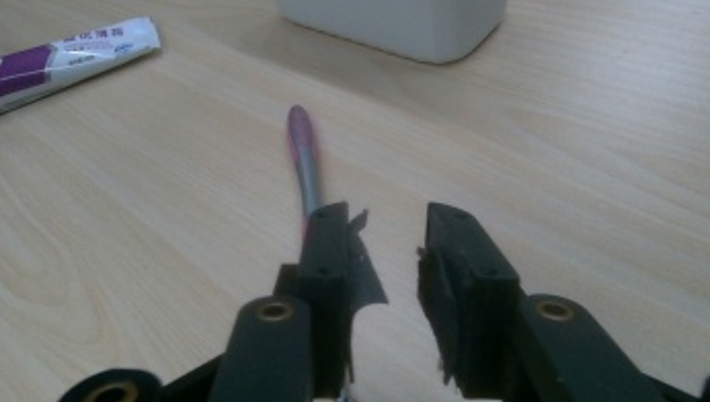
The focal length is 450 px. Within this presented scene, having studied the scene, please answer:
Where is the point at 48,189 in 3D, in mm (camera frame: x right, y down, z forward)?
(-167, -6, 239)

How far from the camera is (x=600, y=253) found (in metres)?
0.165

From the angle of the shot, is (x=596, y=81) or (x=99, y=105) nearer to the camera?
(x=596, y=81)

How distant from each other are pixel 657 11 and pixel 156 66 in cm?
29.9

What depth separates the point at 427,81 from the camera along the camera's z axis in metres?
0.239

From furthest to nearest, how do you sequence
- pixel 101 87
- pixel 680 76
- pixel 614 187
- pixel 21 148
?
pixel 101 87, pixel 21 148, pixel 680 76, pixel 614 187

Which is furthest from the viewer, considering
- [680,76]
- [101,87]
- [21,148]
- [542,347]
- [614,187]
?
[101,87]

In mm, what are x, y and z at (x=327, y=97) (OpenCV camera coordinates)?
(-15, -57, 245)

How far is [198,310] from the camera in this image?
0.582ft

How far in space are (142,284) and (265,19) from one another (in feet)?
0.661

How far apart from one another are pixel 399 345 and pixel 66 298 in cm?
14.7

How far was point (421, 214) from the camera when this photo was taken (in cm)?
18.8

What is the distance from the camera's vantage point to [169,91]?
27.5 cm

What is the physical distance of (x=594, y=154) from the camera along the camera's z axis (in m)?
0.192

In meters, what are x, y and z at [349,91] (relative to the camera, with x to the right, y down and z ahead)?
(-0.003, -0.060, 0.245)

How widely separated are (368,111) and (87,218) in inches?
5.98

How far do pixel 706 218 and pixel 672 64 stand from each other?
91mm

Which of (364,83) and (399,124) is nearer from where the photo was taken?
(399,124)

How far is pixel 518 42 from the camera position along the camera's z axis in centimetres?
24.7

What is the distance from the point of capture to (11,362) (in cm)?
17.7

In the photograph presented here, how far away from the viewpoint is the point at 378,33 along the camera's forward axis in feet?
0.822

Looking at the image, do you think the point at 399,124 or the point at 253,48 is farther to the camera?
the point at 253,48

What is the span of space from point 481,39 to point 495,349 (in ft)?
0.669
